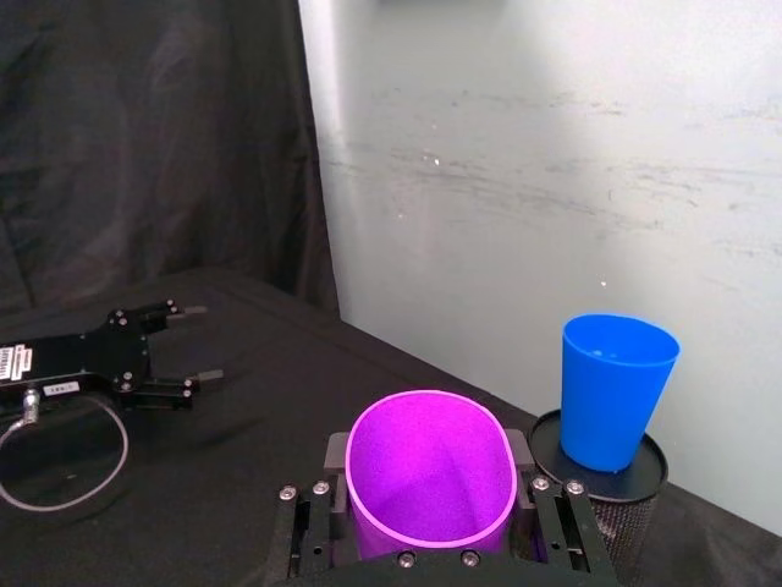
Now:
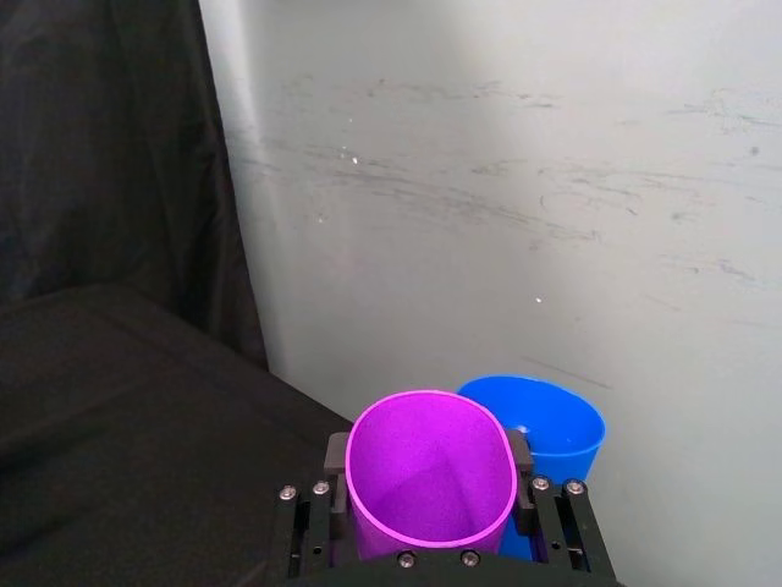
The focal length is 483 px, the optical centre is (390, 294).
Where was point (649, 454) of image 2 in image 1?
[704, 422]
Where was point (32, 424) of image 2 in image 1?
[195, 367]
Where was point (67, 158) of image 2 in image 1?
[196, 159]
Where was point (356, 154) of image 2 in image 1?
[438, 156]
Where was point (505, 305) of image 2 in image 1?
[572, 288]
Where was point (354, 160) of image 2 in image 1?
[436, 162]
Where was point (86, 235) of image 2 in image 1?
[205, 224]
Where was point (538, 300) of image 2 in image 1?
[602, 283]
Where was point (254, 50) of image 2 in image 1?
[346, 66]
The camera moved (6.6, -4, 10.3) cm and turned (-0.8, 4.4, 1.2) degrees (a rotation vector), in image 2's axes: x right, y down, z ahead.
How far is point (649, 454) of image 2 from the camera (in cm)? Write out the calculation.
In image 1: (704, 422)
Lens distortion: small
With the camera's turn undone = (704, 422) rotated by (0.8, -4.4, -1.2) degrees = (655, 403)
Disparity in y = 403 - 454 = -51 px
Pixels from centre = 403 - 294 = 109 px
Depth = (focal length * move down - pixels from centre * move ahead) / disparity = (483 * (-4) - 109 * 10.3) / (-51) = (-1932 - 1122.7) / (-51) = -3054.7 / (-51) = 59.9 cm
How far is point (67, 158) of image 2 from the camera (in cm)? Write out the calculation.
In image 1: (196, 159)
Lens distortion: small
With the camera's turn undone = (196, 159) rotated by (0.8, -4.4, -1.2) degrees = (148, 151)
Disparity in x = 148 - 67 = 81 px
Pixels from centre = 148 - 390 = -242 px
Depth = (focal length * move right - pixels from centre * move ahead) / disparity = (483 * 6.6 - (-242) * 10.3) / 81 = (3187.8 - (-2492.6)) / 81 = 5680.4 / 81 = 70.1 cm
